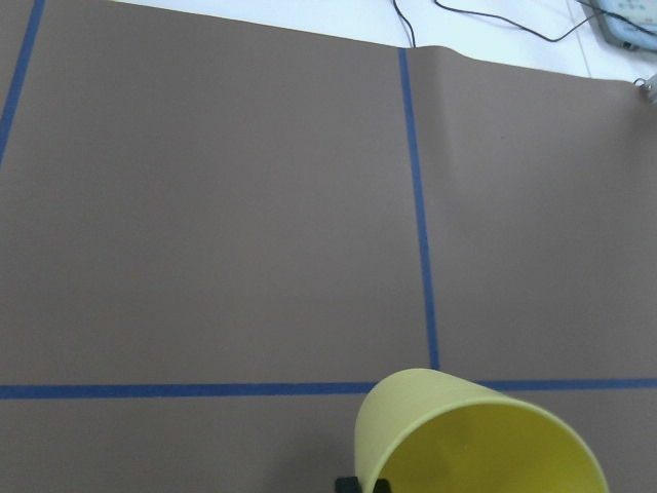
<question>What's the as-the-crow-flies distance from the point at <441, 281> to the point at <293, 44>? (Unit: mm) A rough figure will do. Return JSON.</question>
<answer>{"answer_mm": 323}</answer>
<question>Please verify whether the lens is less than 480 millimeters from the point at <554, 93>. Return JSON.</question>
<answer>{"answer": false}</answer>
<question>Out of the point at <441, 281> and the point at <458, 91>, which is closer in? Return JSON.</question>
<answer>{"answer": "point at <441, 281>"}</answer>
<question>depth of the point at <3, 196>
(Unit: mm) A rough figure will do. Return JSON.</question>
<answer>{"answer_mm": 409}</answer>
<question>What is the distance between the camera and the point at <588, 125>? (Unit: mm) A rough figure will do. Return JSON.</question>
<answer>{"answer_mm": 652}</answer>
